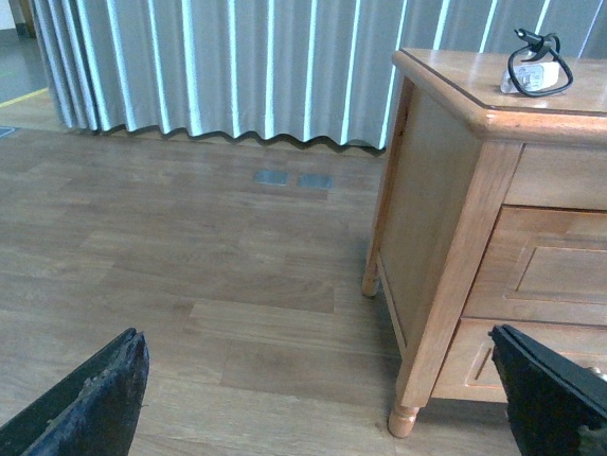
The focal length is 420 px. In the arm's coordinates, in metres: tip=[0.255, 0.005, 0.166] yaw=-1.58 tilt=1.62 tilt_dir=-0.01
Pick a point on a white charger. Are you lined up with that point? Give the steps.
White charger: pixel (530, 74)
Where the gripper would land if lowered vertically: below the image
Offset right in the image: about 0.239 m
Offset up in the image: about 0.362 m
Image right, in the arm's axes = (cos(yaw), sin(yaw)) = (cos(-1.58), sin(-1.58)) = (-0.009, -1.000)
Image up, in the arm's axes = (-sin(yaw), cos(yaw)) = (1.000, -0.009)
Move = offset right * image right + offset up * image up = 0.239 * (-0.009, -1.000) + 0.362 * (1.000, -0.009) = (0.360, -0.242) m
Target = tip + move = (0.255, 0.005) + (0.360, -0.242) = (0.615, -0.237) m
Distance to move = sqrt(0.360^2 + (-0.242)^2) = 0.434 m
Lined up (within 0.02 m)? 0.434 >= 0.02, so no
